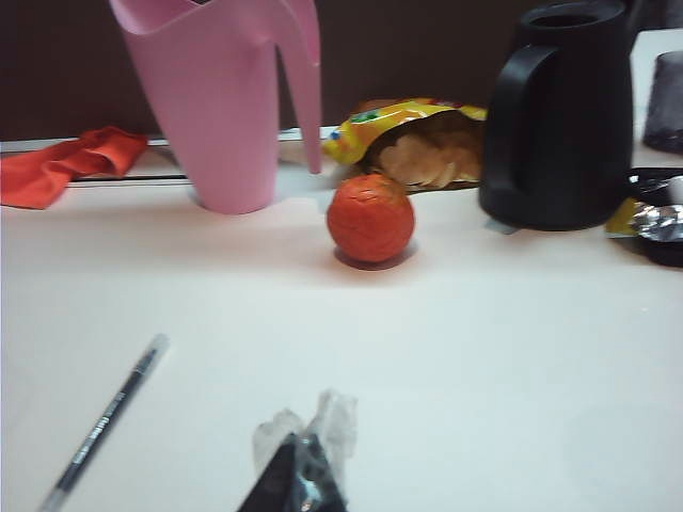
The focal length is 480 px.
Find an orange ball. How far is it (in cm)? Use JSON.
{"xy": [370, 218], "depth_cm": 37.4}
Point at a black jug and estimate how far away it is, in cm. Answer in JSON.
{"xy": [554, 118], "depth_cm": 38.5}
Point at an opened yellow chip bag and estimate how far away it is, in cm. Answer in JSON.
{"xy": [411, 139], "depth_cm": 54.3}
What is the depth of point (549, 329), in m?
0.323
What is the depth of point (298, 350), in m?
0.329
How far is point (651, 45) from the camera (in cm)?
99.3
